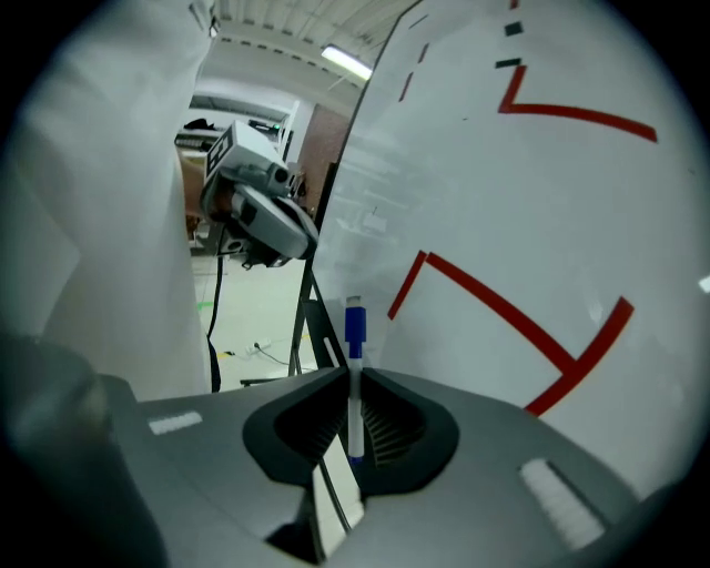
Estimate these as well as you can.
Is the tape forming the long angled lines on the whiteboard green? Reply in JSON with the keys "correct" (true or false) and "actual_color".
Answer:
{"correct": false, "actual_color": "red"}
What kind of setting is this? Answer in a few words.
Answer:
Indoors, beside a large whiteboard
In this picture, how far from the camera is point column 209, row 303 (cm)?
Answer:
About 107.9 centimeters
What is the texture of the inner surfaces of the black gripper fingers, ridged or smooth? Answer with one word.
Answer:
Ridged
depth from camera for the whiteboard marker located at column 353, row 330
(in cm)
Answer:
About 11.5 centimeters
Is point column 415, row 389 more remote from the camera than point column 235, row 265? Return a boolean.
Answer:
False
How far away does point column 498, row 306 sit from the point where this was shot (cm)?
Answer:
About 8.8 centimeters
